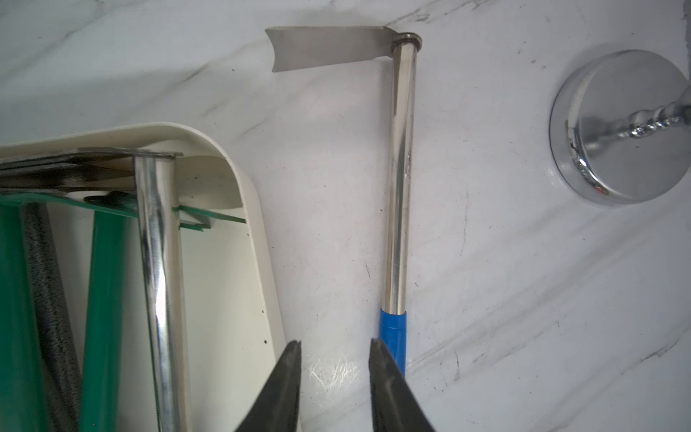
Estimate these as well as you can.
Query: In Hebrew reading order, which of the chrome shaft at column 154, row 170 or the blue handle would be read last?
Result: The chrome shaft
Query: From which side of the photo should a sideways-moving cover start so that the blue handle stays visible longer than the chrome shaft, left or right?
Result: Left
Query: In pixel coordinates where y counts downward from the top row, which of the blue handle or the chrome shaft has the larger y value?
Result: The blue handle
